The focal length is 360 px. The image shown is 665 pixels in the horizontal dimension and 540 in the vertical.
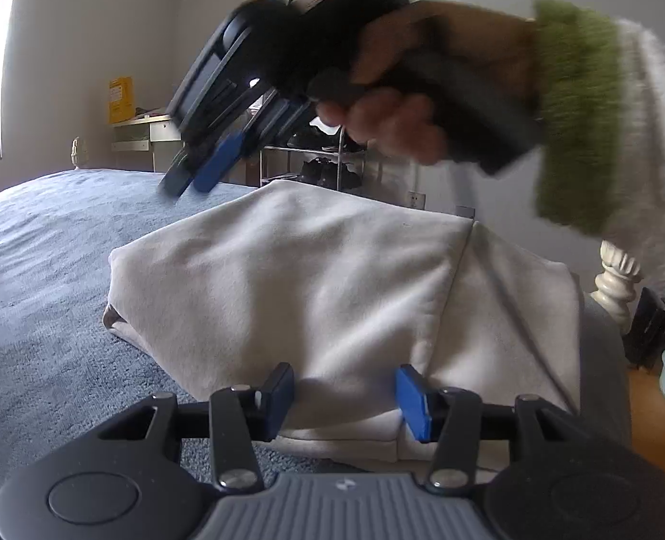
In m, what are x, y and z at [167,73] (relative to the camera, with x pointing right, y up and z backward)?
(-1.117, 1.336, -1.928)

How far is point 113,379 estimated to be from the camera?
16.8 cm

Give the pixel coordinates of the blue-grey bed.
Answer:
[29, 347]

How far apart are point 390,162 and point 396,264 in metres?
1.442

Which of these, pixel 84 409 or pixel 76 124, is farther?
pixel 76 124

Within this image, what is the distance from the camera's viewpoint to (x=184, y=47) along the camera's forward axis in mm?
1866

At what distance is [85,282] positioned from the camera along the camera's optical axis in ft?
0.915

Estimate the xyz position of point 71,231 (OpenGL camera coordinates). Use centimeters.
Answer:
(-38.7, 6.1, -41.8)

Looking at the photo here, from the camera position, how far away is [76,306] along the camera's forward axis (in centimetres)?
23.9

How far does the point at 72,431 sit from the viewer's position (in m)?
0.128

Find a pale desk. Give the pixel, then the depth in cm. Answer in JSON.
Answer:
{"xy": [149, 131], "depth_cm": 159.5}

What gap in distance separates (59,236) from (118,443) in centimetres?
49.3

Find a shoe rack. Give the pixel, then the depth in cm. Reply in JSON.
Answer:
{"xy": [322, 164], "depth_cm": 150.0}

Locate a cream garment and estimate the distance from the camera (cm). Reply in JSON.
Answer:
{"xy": [302, 288], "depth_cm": 19.0}

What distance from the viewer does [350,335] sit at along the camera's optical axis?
0.546 ft

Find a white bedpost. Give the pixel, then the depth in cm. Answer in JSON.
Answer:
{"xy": [614, 279], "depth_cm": 38.3}

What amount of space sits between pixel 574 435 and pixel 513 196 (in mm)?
1457

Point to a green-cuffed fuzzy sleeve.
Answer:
(576, 121)

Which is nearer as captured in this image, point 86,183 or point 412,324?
point 412,324

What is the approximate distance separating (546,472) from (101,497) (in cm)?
8.9

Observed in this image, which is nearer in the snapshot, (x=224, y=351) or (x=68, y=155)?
(x=224, y=351)

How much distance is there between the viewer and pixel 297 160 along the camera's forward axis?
1673mm

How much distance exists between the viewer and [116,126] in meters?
1.674
